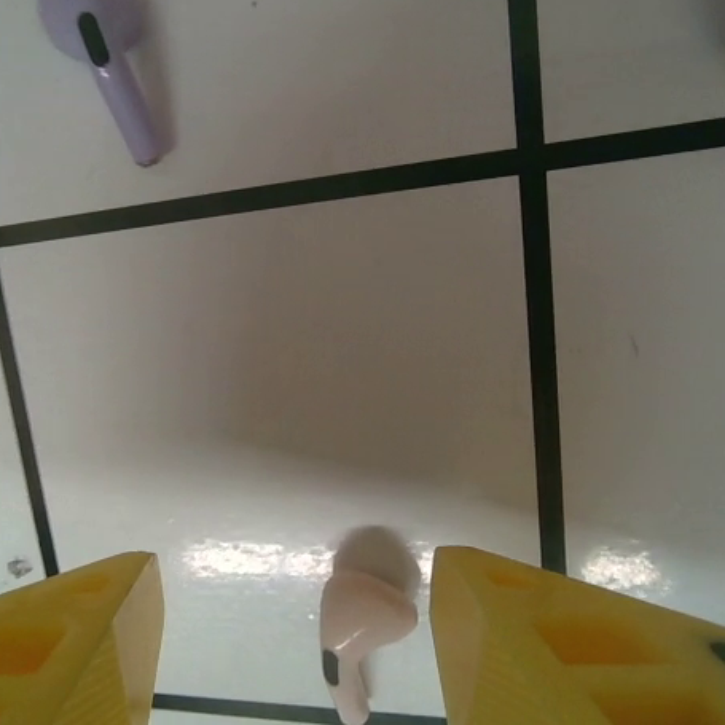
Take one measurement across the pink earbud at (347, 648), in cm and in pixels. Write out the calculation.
Real span ≈ 2.0 cm
Opposite edges: (328, 687), (382, 582)
Span in pixels = √((382 − 328)² + (687 − 582)²) = 118 px
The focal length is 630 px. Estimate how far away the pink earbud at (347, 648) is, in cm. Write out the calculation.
Distance from the camera = focal length × real span ÷ span in pixels = 630 × 2.0 ÷ 118 = 10.7 cm
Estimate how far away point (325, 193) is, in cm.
10.3
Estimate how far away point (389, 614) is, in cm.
11.0
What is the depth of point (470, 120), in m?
0.096
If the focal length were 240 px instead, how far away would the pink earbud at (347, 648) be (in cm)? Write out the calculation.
Distance from the camera = focal length × real span ÷ span in pixels = 240 × 2.0 ÷ 118 = 4.1 cm
